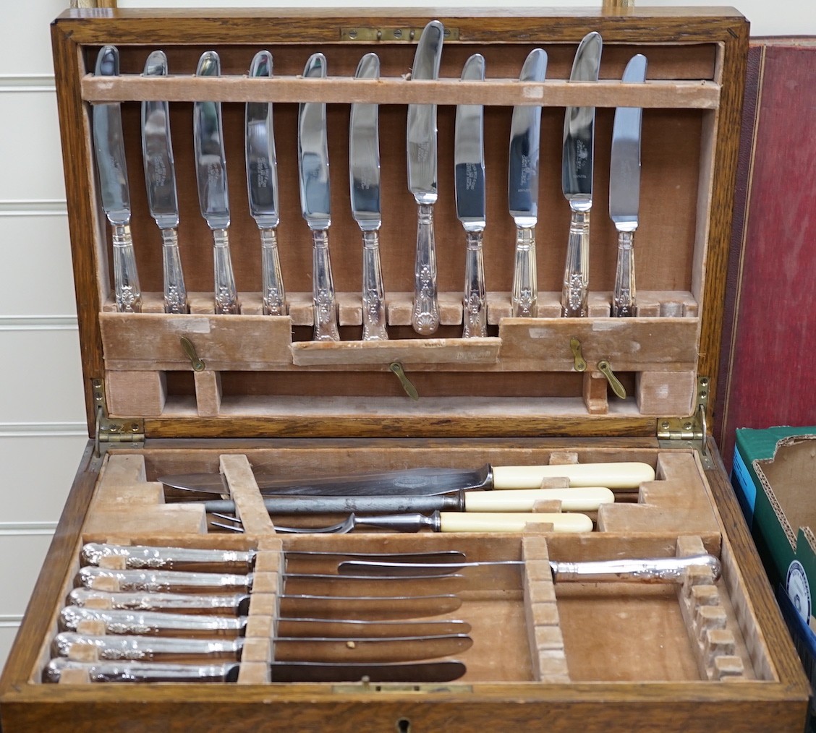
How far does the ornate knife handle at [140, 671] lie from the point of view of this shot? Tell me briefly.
Approximately 0.831 m.
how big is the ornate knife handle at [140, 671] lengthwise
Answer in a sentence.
It's about 0.107 m long.
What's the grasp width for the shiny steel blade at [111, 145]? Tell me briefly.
Around 0.019 m across.
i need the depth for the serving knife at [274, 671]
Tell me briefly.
0.831 m.
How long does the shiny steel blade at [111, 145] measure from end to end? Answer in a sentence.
I'd guess 0.112 m.
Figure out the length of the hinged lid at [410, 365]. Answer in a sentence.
It's 0.435 m long.
